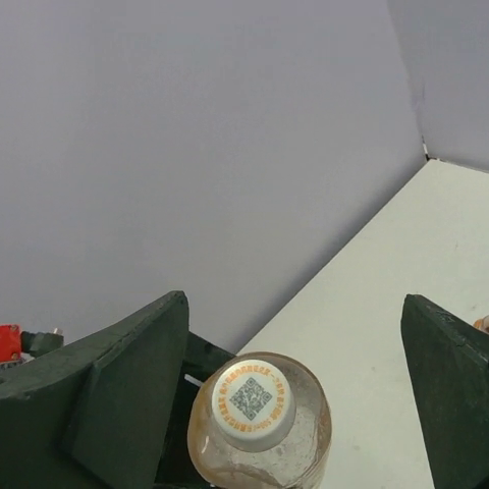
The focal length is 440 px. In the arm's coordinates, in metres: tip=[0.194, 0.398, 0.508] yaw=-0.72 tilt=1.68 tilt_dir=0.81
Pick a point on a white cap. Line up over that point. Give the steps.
White cap: pixel (253, 394)
Going straight down, the gripper lands: below the image
Gap right in the image ~ -0.028 m
Gap up in the image ~ -0.015 m, ignoring height (the point only appears above the landing spot because of the viewpoint)
Image right, in the arm's axes = (cos(yaw), sin(yaw)) = (cos(-0.72), sin(-0.72)) = (0.752, -0.659)
Image up, in the arm's axes = (-sin(yaw), cos(yaw)) = (0.659, 0.752)
Move = gap right * image right + gap up * image up = -0.028 * (0.752, -0.659) + (-0.015) * (0.659, 0.752) = (-0.031, 0.007) m
Goal = tip + move = (0.194, 0.398) + (-0.031, 0.007) = (0.163, 0.405) m
Distance to move = sqrt((-0.031)**2 + 0.007**2) = 0.032 m
Lined up already (within 0.02 m)? 0.032 >= 0.02, so no
